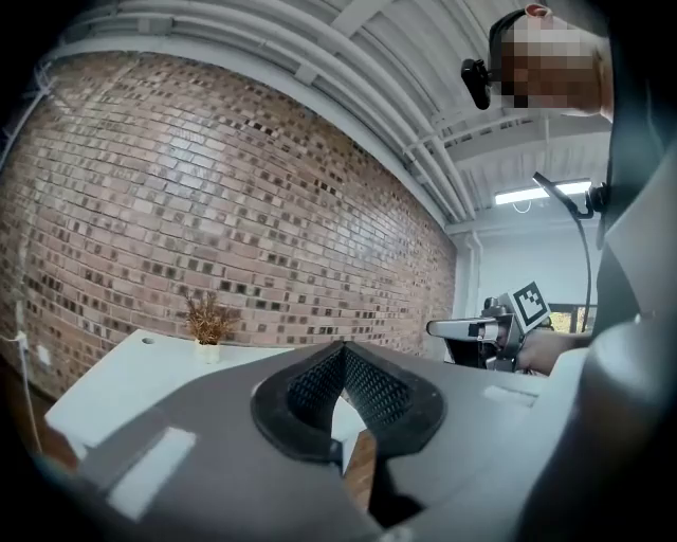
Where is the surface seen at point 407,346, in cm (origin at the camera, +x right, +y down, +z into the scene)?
(75.4, 88.1, 159.8)

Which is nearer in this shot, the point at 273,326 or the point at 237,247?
the point at 237,247

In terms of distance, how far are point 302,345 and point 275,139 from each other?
1.252m

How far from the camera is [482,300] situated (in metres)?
2.097

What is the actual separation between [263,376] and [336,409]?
0.547 metres

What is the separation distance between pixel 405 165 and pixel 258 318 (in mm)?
2207

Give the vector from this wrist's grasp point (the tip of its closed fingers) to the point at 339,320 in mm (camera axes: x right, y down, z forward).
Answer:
(-16, 299, 932)

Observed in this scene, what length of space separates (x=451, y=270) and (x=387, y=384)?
317.1 cm

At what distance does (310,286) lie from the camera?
92.0 cm

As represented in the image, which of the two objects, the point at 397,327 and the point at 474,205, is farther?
the point at 474,205

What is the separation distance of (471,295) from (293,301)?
288.0 centimetres

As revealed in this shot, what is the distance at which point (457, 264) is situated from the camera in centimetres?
278.7

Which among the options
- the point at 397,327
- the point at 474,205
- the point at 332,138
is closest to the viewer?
the point at 332,138

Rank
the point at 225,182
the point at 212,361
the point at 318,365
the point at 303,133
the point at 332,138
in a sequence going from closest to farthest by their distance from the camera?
the point at 318,365, the point at 212,361, the point at 225,182, the point at 303,133, the point at 332,138

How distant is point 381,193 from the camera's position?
4.393 ft

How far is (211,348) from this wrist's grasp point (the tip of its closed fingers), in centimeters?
63.2

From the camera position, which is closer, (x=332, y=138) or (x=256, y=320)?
(x=256, y=320)

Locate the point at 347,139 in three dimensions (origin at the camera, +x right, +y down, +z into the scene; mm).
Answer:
(60, -1064, 1107)

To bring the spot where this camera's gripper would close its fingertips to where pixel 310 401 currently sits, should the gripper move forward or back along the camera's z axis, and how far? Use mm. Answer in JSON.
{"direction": "back", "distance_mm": 41}

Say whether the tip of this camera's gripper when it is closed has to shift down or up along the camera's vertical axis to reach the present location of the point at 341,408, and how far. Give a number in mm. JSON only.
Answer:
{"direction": "down", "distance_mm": 414}

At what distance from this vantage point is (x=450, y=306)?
8.306 feet

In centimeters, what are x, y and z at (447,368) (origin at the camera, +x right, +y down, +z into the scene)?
(5.6, 5.2, 6.5)

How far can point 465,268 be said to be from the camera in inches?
104.01

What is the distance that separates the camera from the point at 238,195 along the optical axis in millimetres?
675

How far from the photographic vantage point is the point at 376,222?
127.7 centimetres

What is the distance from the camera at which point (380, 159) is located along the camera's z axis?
1341mm

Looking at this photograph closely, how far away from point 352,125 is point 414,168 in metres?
1.080
